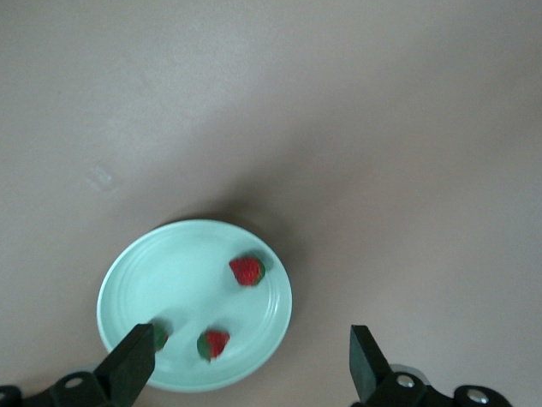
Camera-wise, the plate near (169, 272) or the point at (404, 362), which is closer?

the plate near (169, 272)

